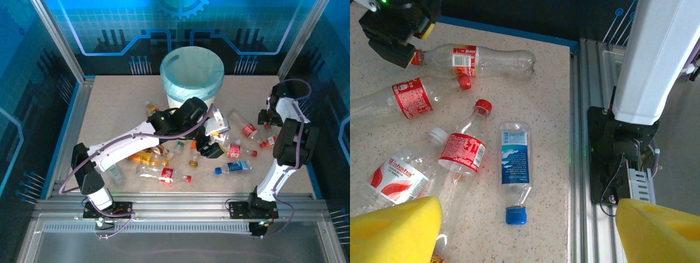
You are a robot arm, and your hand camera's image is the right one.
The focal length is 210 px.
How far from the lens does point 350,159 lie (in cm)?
34.5

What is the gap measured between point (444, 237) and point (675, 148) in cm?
47.8

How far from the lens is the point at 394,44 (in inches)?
12.08

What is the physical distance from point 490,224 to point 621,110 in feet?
0.832

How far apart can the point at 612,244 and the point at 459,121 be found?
0.339 m

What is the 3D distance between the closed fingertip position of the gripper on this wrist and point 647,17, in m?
0.193

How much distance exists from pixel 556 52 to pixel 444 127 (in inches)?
12.62

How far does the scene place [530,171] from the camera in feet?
1.064

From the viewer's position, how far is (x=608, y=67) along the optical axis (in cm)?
52.0

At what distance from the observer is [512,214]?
0.304m

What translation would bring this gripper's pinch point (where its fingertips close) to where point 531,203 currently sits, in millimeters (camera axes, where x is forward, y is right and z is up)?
(259, 10, -85)

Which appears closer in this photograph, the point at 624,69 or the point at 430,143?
the point at 624,69

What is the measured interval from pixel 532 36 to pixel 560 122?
10.12 inches

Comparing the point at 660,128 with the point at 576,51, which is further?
the point at 576,51

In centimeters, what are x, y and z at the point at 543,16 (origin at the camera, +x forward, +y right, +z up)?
(51.4, 4.5, 27.8)

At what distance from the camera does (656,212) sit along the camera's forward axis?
0.243 ft

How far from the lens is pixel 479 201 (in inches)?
13.49

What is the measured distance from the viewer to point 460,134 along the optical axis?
1.070 ft

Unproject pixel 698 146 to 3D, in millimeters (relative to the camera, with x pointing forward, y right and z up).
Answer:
(452, 373, -34)

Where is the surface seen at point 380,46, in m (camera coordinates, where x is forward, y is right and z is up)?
(0.313, -0.216, 0.125)

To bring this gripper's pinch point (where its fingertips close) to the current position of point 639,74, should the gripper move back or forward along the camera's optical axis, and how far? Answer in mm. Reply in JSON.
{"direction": "forward", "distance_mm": 134}

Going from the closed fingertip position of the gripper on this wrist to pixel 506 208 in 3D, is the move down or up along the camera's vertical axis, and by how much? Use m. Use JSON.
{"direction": "down", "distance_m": 0.079}

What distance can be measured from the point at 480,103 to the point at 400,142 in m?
0.155

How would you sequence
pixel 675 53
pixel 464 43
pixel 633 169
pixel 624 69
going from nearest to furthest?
pixel 675 53
pixel 624 69
pixel 633 169
pixel 464 43

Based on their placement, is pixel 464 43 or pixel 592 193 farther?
pixel 464 43

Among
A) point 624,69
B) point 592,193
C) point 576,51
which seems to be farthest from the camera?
point 576,51

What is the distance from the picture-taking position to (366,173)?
33.8 cm
